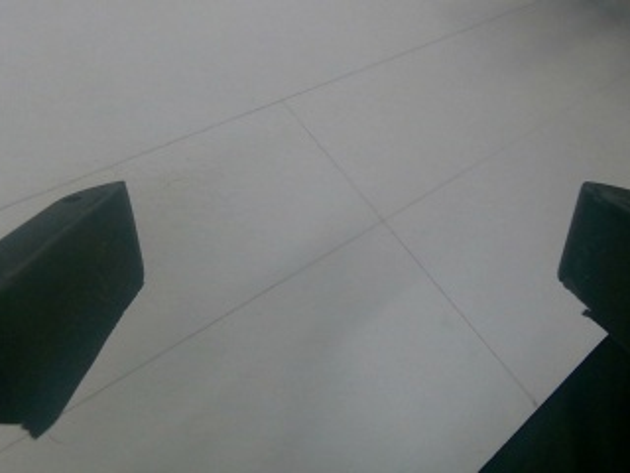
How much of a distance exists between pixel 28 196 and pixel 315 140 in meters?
0.14

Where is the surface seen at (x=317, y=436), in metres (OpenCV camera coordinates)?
(0.001, 0.077, 0.163)

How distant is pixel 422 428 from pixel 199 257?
0.12m

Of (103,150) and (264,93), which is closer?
(103,150)

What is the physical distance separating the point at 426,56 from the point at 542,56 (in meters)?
0.10

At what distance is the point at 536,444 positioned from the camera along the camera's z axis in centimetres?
17.5

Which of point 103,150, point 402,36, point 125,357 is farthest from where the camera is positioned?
point 402,36

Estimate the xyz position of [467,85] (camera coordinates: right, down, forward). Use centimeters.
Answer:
(10.0, -9.9, 27.8)

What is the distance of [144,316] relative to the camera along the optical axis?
0.17 m

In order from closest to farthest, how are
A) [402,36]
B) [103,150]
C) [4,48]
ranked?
[103,150] → [4,48] → [402,36]

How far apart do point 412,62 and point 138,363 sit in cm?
24.0

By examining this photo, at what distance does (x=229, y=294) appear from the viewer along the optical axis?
185 mm

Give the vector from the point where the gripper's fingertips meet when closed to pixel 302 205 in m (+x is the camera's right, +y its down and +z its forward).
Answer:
(-0.013, -0.011, 0.105)

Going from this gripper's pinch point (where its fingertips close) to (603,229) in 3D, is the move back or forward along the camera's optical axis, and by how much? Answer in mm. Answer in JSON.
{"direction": "back", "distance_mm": 35}

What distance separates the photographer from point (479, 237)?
0.726 ft

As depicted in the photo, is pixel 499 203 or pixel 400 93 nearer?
pixel 499 203

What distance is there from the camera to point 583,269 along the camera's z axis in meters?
0.08

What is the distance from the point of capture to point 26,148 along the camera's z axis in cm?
20.3

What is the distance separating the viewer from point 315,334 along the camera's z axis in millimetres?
183

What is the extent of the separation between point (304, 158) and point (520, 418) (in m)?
0.16

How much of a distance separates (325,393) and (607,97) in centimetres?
28.8

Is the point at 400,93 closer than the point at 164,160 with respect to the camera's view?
No

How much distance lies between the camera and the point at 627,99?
30.0cm

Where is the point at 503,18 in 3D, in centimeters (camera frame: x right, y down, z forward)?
(14.4, -16.6, 32.2)

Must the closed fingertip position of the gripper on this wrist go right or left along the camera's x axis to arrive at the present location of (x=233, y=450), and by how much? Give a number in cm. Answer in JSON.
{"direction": "left", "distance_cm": 3.7}

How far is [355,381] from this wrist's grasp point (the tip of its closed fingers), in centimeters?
9.4

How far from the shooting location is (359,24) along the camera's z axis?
0.953ft
